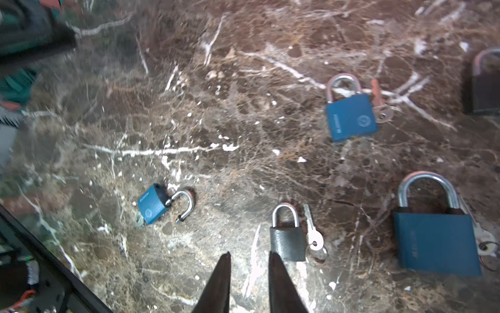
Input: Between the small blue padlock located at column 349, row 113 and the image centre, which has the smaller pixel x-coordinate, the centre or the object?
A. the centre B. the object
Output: A
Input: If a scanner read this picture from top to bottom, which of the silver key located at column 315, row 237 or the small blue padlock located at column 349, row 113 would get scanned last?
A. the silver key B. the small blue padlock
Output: A
